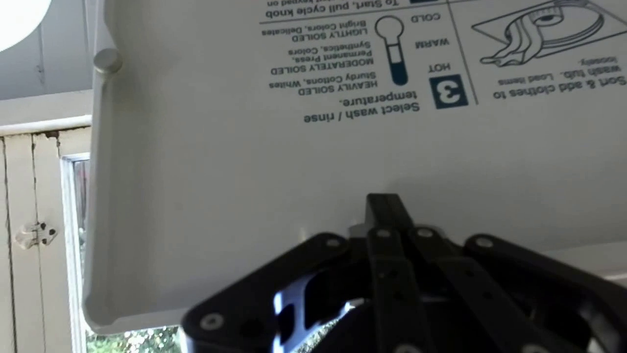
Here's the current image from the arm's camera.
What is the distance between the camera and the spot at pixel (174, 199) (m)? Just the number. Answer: 0.189
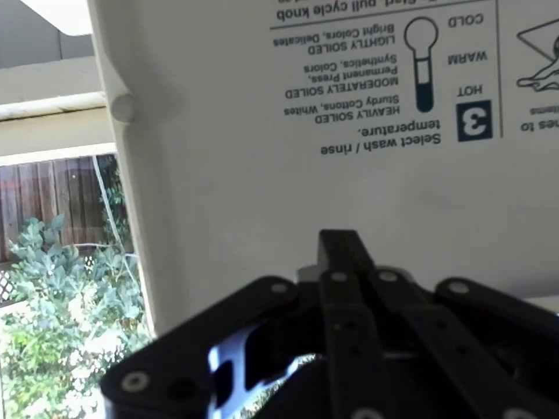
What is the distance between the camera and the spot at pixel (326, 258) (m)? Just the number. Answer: 0.145
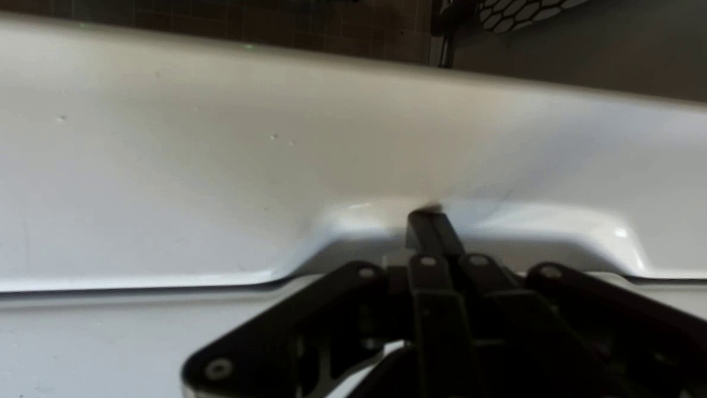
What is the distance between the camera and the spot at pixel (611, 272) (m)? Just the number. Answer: 0.199
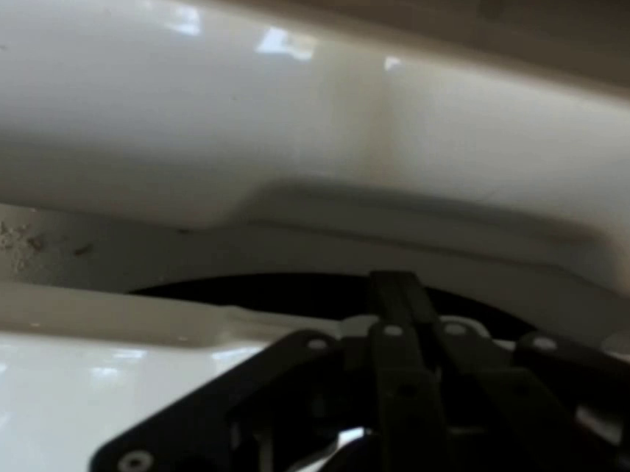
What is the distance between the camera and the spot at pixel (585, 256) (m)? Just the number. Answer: 0.219
